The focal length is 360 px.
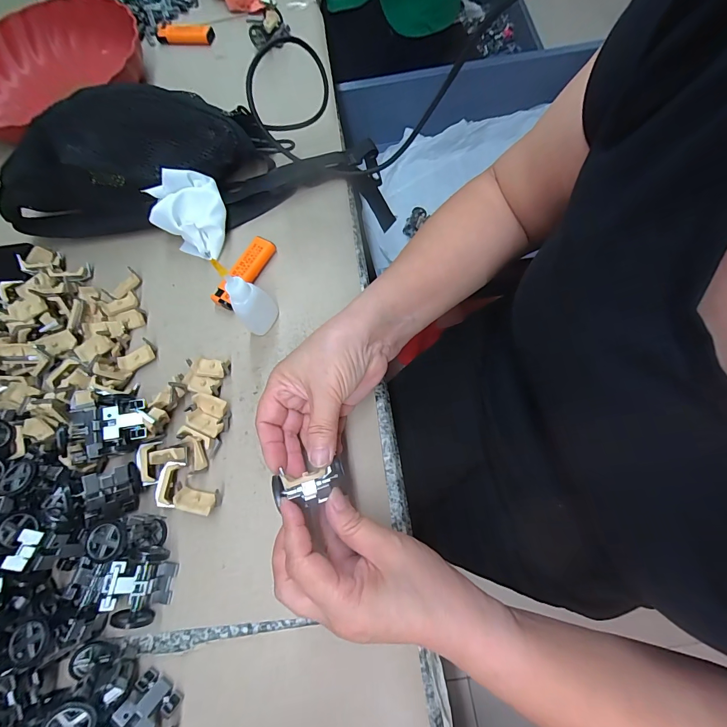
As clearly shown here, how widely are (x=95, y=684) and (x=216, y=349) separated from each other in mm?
254

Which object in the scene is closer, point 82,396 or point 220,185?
point 82,396

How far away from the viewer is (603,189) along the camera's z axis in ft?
0.61

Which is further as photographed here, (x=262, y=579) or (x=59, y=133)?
(x=59, y=133)

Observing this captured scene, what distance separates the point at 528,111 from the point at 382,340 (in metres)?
0.70

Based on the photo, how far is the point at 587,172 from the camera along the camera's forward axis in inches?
7.96

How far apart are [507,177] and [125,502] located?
41.2 cm

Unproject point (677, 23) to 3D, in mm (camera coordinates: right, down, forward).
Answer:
(129, -140, 149)

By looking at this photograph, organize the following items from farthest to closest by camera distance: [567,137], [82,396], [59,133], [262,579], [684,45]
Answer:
1. [59,133]
2. [82,396]
3. [262,579]
4. [567,137]
5. [684,45]

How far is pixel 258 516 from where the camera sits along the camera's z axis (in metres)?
0.29

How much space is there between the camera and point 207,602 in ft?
0.89

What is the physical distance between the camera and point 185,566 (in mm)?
282

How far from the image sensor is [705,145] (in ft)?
0.47

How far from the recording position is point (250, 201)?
1.254ft

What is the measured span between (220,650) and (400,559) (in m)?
0.16

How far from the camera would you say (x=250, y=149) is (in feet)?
1.22

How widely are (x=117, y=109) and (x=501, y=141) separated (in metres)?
0.67

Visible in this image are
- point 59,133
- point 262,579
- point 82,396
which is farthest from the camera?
point 59,133

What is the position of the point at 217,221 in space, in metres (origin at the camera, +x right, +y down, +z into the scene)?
(-0.146, -0.143, 0.364)

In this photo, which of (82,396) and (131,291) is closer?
(82,396)

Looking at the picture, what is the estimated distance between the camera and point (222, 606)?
268 millimetres

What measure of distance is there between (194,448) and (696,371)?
32.7 centimetres

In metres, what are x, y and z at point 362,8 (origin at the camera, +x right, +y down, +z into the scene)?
(-0.002, -0.652, 0.665)
